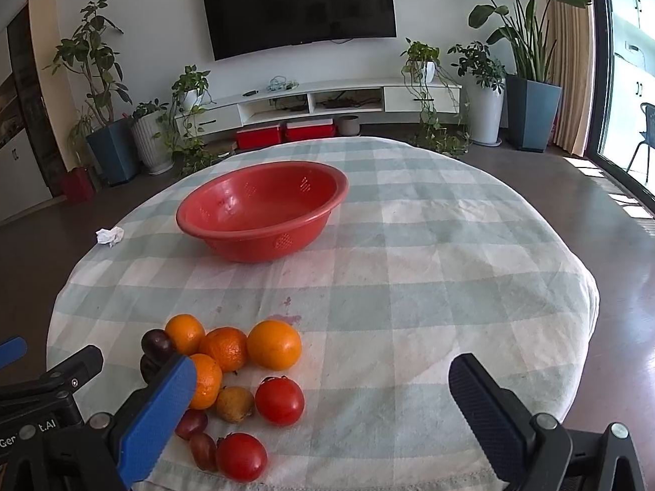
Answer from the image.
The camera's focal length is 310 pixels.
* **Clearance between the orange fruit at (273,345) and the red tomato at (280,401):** 17 mm
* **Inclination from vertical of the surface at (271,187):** 28 degrees
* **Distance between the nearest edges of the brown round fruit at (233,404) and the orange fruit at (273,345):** 23 mm
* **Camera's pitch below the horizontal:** 36 degrees
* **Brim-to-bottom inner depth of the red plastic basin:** 61 mm
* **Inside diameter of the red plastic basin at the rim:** 182 mm
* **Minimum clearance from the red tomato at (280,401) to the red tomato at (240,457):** 17 mm
